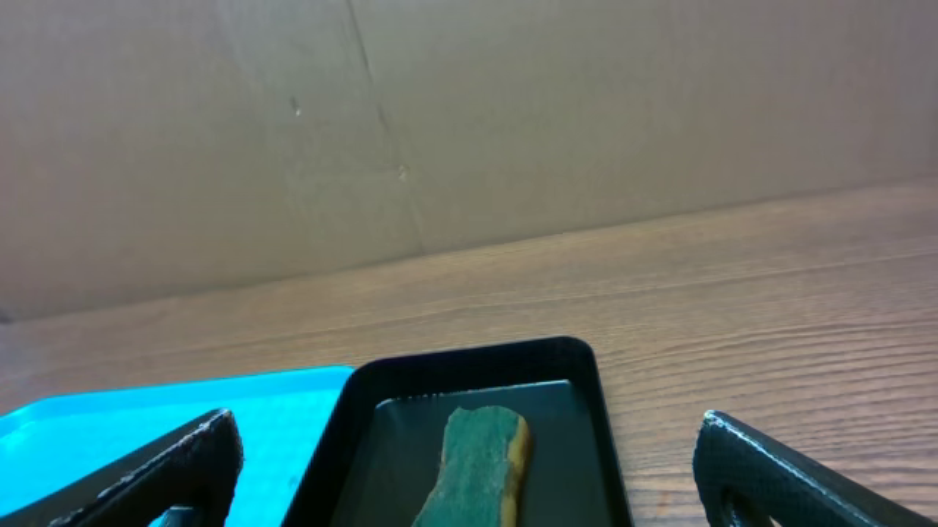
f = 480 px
Operator: In its own camera frame, must the tool tip rise or drop to point straight at the tray at (370, 477)?
Robot: Down
Operator: What's the fingertip-to-target distance if the target is the sponge (meters)?
Robot: 0.217 m
Operator: Does reaching the tray at (370, 477) mean moving the hand left or right?
Robot: Left
Operator: How far does the hand have to reach forward to get level with the tray at (370, 477) (meters)?
Robot: 0.160 m
